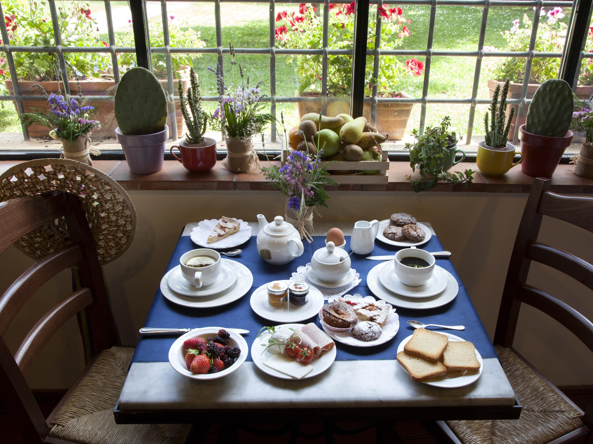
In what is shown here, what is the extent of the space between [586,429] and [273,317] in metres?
0.89

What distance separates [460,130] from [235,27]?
3.59ft

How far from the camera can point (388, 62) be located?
75.7 inches

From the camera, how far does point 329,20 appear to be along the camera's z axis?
1.86 meters

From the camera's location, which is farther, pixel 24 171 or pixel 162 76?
pixel 162 76

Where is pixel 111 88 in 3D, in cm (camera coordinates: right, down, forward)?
(-79, -57, 196)

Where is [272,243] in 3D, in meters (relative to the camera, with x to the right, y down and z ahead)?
(-0.08, 0.07, 1.45)

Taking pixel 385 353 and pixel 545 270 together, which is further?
pixel 545 270

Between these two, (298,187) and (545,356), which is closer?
(298,187)

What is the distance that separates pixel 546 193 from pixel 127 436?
143 centimetres

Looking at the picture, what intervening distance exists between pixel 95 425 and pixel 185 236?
67cm

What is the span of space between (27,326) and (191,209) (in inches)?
36.2

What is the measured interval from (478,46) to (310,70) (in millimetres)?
721

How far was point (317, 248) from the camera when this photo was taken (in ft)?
5.23

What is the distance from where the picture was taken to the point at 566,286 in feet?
6.51

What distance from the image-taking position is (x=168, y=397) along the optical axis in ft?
3.27

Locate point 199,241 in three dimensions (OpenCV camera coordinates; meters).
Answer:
(-0.34, 0.07, 1.61)

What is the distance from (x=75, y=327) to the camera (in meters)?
2.05

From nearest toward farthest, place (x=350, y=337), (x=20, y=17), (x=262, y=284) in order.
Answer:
(x=350, y=337)
(x=262, y=284)
(x=20, y=17)

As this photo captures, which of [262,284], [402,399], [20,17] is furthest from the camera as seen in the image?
[20,17]

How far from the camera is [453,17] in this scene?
187cm

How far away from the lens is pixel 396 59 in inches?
75.7

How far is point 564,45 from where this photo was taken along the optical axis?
1911 millimetres
